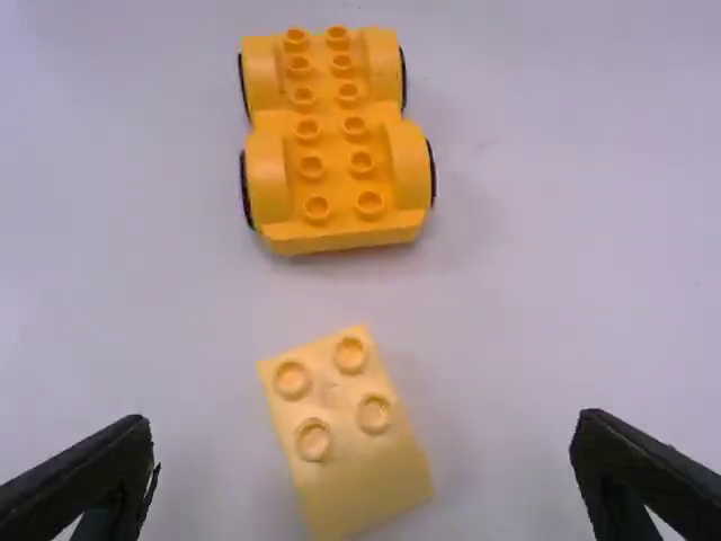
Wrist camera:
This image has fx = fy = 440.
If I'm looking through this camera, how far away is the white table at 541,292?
15.0 cm
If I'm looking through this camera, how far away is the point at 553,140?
18.2 cm
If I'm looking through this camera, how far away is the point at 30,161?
16.5 cm
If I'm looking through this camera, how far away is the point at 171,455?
12.2 cm
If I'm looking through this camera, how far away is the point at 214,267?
14.8 cm
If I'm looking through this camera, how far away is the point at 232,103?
18.3 cm
